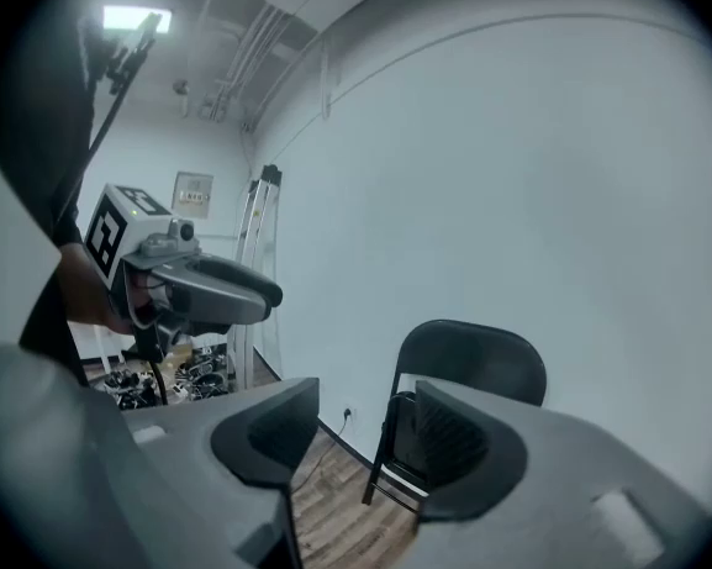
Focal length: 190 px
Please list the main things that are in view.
Gripper jaws, handheld device, chair, ladder, framed picture, ceiling light, power cord
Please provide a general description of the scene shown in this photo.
The photo shows an indoor room with pale walls and a wood-look floor, seen past the two jaws of a gripper in the foreground. A person on the left holds a grey device bearing black-and-white square markers. Furniture, a metal ladder and a pile of assorted items are also visible.
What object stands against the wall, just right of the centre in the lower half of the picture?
A black folding chair
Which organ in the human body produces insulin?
The pancreas
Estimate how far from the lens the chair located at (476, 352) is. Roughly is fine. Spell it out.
Forty-four centimetres
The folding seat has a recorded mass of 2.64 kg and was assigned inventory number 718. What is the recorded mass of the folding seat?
The recorded mass of the folding seat is 2.64 kg.
